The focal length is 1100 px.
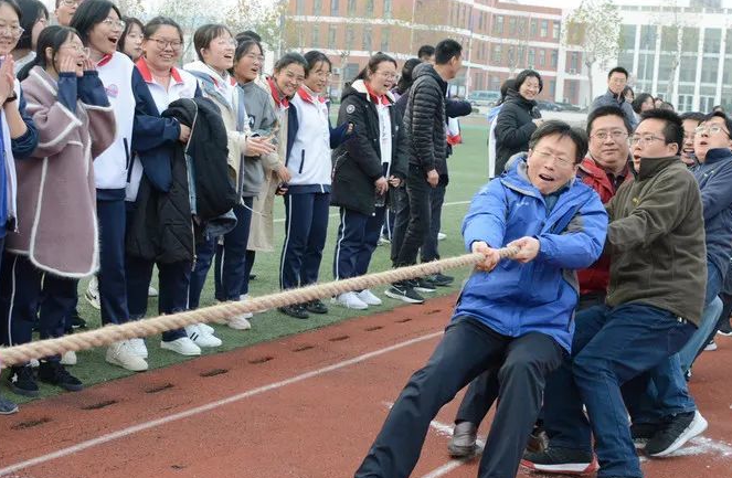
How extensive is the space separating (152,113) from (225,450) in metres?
2.22

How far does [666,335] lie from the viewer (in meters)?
5.34

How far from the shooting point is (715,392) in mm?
7334

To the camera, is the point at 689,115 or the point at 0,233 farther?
the point at 689,115

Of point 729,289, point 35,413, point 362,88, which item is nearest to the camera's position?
point 35,413

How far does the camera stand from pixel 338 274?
29.8 feet

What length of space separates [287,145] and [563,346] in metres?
3.95

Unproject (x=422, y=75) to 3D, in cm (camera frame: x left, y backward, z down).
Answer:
(-48, -933, -138)

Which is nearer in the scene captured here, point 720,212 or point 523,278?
point 523,278

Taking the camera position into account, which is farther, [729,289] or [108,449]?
[729,289]

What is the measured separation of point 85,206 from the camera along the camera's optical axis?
594 cm

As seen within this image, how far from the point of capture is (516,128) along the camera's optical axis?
10023mm

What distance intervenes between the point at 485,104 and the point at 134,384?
66.5m

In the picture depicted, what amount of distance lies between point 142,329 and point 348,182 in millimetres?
5831

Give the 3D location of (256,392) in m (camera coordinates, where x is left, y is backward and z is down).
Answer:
(0.64, -6.47, 0.89)

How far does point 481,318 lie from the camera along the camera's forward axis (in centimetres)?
481

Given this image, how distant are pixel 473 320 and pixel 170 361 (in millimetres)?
2808

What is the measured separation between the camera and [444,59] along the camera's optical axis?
30.4 ft

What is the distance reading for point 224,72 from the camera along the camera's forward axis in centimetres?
749

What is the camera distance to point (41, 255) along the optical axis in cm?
584

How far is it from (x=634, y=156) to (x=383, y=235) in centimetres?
784

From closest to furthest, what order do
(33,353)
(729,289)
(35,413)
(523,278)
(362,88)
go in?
(33,353)
(523,278)
(35,413)
(729,289)
(362,88)

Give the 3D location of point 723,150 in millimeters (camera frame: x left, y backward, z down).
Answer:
(-2172, -6626, -537)
